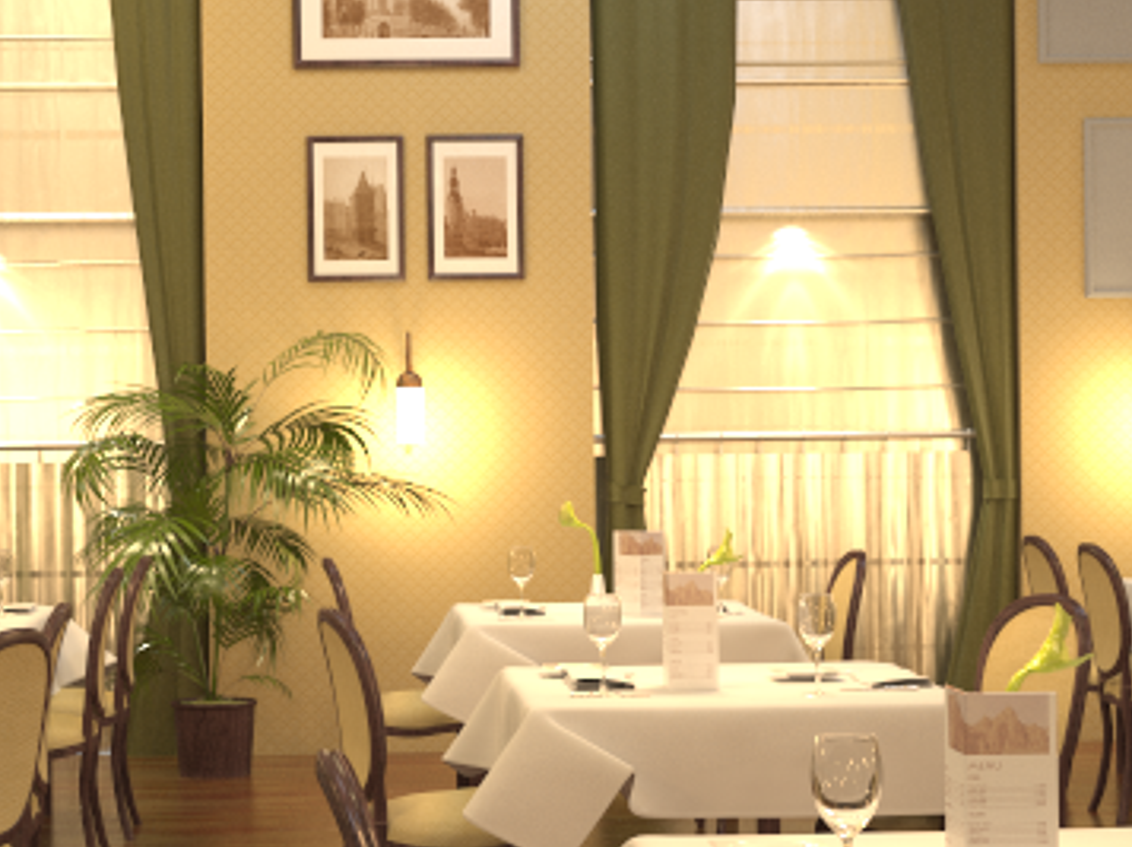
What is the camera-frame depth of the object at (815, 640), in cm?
638.8
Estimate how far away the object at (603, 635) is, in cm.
648.7
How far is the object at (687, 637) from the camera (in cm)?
657.7
